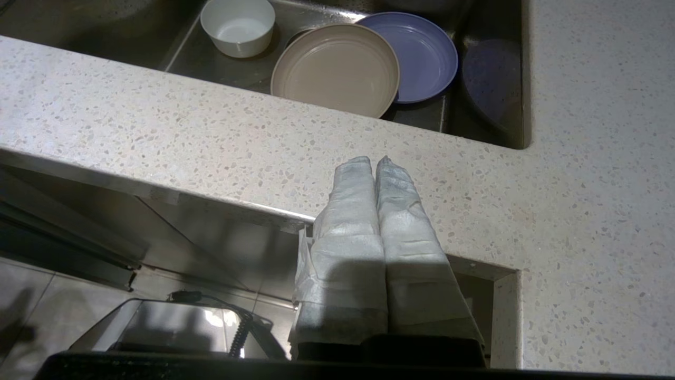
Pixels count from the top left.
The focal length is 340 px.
Q: How far away does the spot at [218, 60] sit from the point where this was shot? [cm] Format: JSON
A: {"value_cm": 58.9}
Q: Please tell me the depth of the spot at [552, 302] as seen from the camera. [cm] Format: JSON
A: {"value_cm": 23.6}
Q: I'd like the distance from the camera to the spot at [566, 277]. [cm] Format: JSON
A: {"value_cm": 24.5}
Q: How far is it from the spot at [552, 302] over to the spot at [539, 177]? [cm] Format: JSON
A: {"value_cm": 10.0}
Q: Please report the distance between the lens and the spot at [539, 177]. [cm] Format: JSON
A: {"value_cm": 27.8}
Q: Does the spot at [465, 112] or the spot at [125, 117] sit farther from the camera? Format: JSON
A: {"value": "spot at [465, 112]"}
